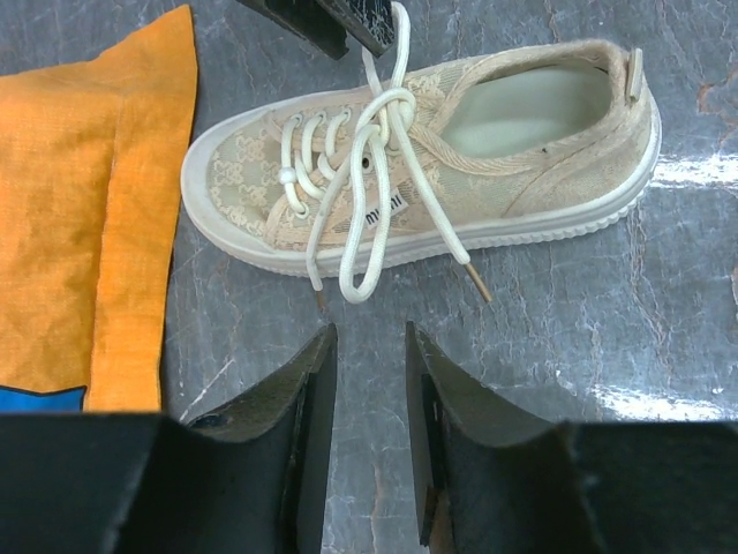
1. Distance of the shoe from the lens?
Approximately 198 mm.
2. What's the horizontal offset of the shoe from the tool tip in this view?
Best guess: 75 mm right.
